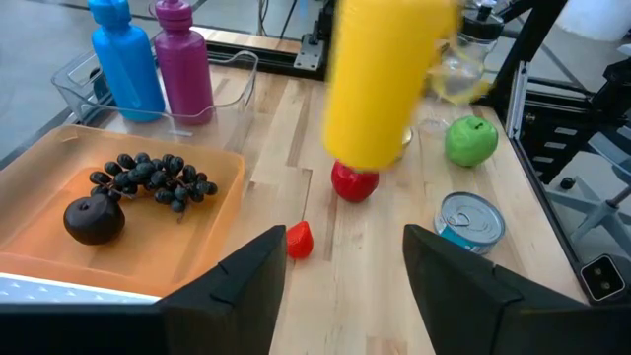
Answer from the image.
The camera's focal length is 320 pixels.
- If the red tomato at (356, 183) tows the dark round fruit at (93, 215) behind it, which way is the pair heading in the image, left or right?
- right
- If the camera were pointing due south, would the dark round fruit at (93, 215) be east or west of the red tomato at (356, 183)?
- east
